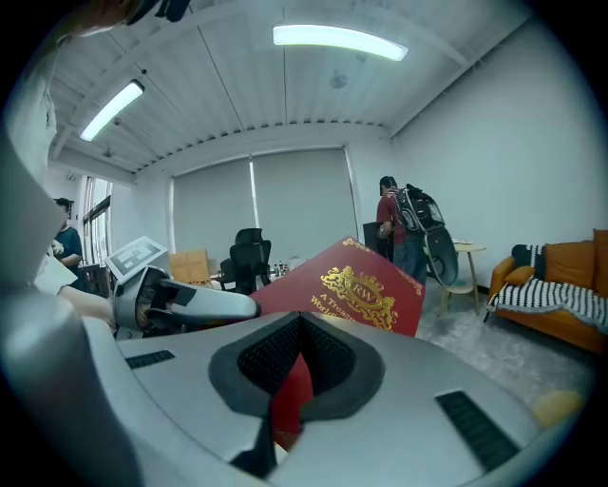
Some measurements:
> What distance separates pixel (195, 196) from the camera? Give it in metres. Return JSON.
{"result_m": 2.26}
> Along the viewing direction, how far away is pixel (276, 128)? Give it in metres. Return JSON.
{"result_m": 2.07}
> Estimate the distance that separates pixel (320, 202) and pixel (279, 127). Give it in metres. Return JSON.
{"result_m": 1.49}
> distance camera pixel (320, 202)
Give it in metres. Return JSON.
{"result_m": 2.41}
